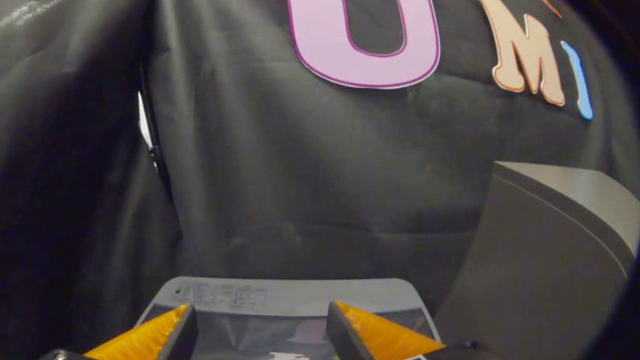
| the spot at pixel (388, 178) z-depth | 50.5 cm |
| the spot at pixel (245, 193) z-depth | 49.2 cm |
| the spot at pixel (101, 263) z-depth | 25.9 cm |
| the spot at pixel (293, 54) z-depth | 42.5 cm |
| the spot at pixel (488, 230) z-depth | 25.6 cm |
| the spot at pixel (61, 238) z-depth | 18.7 cm |
